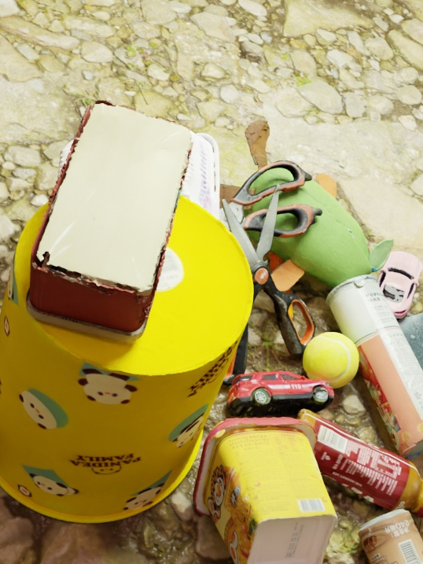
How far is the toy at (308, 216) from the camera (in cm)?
89.9
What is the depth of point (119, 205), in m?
0.479
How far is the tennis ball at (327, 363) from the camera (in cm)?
83.5
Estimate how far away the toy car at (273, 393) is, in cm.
79.5
